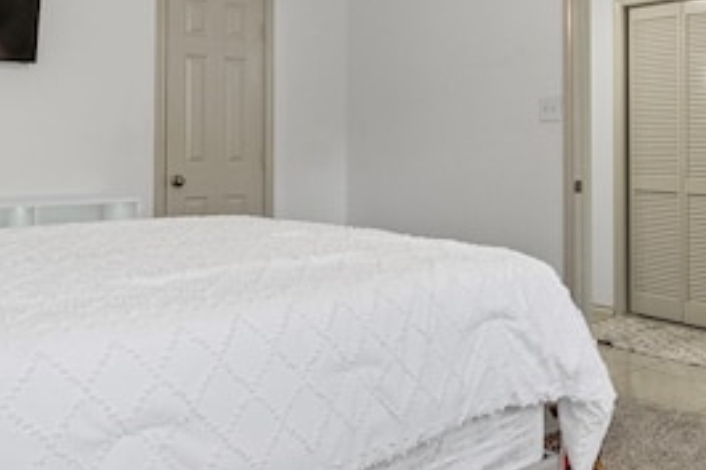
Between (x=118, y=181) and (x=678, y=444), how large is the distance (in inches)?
115

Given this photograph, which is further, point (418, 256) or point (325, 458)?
point (418, 256)

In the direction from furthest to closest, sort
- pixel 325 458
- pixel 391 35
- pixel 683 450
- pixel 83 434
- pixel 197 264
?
pixel 391 35 → pixel 683 450 → pixel 197 264 → pixel 325 458 → pixel 83 434

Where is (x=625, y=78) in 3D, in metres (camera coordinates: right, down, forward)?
(1.83, -1.07, 5.41)

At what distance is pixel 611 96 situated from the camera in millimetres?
5449

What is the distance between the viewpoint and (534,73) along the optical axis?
4.08 m

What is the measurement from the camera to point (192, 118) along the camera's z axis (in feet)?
15.0

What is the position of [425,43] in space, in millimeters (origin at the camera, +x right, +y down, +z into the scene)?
(423, -1119, 4636)

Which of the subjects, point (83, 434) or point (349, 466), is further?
point (349, 466)

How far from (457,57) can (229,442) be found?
11.1ft

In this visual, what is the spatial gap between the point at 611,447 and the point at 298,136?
270 centimetres

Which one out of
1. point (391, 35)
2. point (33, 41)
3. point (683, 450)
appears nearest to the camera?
point (683, 450)

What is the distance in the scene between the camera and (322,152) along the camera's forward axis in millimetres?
5177

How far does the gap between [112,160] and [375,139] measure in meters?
1.60

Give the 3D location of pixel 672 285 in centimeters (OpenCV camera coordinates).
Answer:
(203, 30, 526)

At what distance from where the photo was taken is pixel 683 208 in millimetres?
5156

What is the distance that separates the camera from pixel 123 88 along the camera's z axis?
14.1 ft

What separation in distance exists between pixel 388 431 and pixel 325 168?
3583mm

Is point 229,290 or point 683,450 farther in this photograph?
point 683,450

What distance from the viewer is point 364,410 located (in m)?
1.68

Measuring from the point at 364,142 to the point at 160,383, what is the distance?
3.84 meters

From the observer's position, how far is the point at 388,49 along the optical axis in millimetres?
4882

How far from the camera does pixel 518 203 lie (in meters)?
4.23
